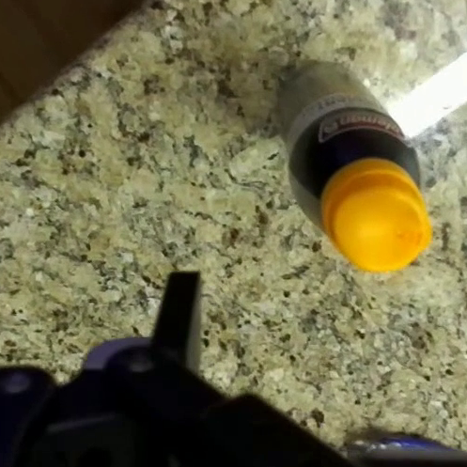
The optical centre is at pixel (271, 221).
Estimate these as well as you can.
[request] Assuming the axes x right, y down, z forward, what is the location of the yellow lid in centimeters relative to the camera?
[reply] (3.4, -0.5, 21.7)
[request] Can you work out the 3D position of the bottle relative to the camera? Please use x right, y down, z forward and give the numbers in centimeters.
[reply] (3.0, -2.2, 23.8)
